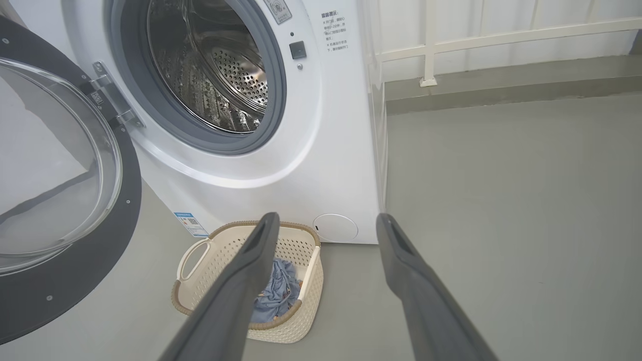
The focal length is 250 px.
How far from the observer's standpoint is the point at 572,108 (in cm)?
86.4

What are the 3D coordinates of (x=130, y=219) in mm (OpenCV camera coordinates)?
(-404, 41, 529)

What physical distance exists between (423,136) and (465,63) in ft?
1.742

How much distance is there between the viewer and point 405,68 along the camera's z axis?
1.189 m

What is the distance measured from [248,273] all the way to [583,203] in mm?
833

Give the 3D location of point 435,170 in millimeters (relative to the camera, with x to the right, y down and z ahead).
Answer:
(373, -96, 795)

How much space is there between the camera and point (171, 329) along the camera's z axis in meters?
0.592

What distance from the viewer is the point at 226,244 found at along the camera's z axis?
629 mm

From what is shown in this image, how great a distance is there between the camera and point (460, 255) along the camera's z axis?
0.560 meters

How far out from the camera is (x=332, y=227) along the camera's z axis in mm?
597

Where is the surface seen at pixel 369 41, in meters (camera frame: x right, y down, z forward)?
(0.075, -0.239, 0.369)

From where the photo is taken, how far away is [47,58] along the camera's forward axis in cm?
39.0

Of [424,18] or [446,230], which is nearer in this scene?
[446,230]

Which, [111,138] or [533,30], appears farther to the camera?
[533,30]

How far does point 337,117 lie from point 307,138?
0.079 meters

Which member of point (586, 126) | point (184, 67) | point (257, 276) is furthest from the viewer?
point (586, 126)

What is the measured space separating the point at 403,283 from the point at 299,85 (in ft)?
1.278

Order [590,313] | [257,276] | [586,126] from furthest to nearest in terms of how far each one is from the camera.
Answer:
[586,126], [590,313], [257,276]

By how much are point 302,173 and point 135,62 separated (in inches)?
15.02

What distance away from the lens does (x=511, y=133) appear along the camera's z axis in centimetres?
84.2

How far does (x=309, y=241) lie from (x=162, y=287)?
468 millimetres

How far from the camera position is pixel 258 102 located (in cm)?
72.6

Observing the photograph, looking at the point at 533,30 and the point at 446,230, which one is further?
the point at 533,30
